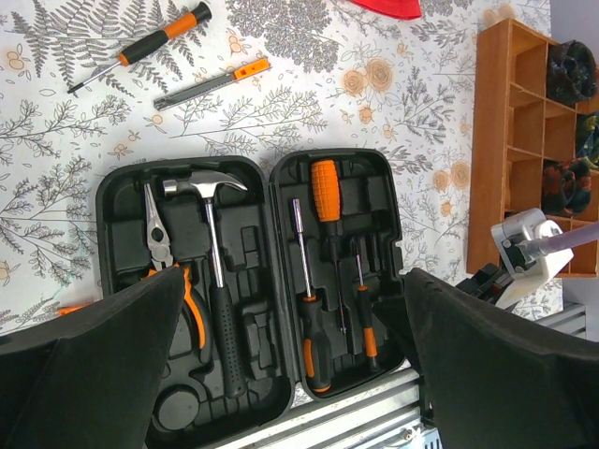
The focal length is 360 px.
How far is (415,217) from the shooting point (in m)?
0.466

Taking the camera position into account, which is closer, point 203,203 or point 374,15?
point 203,203

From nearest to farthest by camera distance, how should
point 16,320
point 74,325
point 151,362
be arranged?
point 74,325 → point 151,362 → point 16,320

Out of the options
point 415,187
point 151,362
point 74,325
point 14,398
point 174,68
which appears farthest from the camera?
point 415,187

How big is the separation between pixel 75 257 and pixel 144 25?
8.26 inches

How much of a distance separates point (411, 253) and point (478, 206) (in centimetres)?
12.8

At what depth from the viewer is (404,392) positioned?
0.462m

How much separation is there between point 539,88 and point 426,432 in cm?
50.8

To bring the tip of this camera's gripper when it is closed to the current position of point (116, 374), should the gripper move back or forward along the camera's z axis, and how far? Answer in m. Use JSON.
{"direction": "back", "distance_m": 0.055}

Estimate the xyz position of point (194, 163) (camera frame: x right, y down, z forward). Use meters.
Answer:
(-0.091, -0.057, 0.309)

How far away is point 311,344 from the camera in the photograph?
1.194 ft

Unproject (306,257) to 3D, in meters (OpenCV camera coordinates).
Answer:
(0.005, 0.028, 0.368)

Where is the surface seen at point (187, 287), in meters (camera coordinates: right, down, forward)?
(-0.099, 0.050, 0.315)

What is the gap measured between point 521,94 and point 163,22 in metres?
0.470

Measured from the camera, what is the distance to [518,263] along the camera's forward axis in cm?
23.8

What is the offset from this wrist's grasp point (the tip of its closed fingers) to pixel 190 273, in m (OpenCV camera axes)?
(-0.095, 0.020, 0.174)

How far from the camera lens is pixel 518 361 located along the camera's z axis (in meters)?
0.072

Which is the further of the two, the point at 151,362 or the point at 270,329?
the point at 270,329

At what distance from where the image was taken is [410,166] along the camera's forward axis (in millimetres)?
462

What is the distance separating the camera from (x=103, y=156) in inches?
11.99

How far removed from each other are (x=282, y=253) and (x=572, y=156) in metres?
0.495

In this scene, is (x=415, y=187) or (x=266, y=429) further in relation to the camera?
(x=415, y=187)

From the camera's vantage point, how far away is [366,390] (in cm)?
43.5

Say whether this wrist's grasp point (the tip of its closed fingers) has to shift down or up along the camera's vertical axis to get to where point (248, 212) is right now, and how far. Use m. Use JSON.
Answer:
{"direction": "up", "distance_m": 0.034}

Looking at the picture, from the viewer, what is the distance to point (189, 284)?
0.317 metres

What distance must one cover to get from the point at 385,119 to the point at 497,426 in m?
0.408

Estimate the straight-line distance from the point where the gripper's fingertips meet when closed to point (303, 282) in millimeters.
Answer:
219
